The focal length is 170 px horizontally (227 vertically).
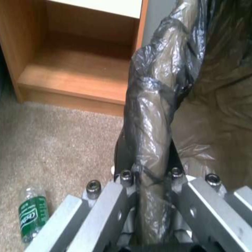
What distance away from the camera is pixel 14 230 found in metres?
0.422

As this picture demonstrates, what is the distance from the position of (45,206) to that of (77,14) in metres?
0.605

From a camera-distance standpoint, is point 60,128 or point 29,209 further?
point 60,128

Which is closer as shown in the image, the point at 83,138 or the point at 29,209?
the point at 29,209

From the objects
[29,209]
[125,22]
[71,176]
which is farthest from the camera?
[125,22]

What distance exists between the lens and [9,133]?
55.8cm

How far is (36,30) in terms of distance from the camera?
67.1cm

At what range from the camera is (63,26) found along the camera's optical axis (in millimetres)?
772

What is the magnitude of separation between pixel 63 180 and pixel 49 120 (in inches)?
7.50

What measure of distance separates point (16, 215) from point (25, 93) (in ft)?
1.065

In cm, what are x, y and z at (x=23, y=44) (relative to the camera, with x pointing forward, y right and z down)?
(59.8, -35.8, -21.3)

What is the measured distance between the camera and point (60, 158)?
0.542m

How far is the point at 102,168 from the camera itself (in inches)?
21.45

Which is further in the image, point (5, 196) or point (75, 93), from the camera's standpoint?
point (75, 93)

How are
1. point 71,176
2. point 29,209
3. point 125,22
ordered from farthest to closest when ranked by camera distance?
point 125,22
point 71,176
point 29,209

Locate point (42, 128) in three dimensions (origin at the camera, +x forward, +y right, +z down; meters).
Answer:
(0.586, -0.286, 0.007)

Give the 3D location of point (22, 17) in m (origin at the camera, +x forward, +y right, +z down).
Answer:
(0.574, -0.348, -0.273)

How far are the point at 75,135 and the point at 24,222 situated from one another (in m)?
0.256

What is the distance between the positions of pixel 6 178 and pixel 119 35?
0.606 meters

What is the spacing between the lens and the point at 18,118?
591mm

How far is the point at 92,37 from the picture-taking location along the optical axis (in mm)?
794

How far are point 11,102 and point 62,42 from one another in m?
0.276

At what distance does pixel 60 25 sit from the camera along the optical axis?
0.768m
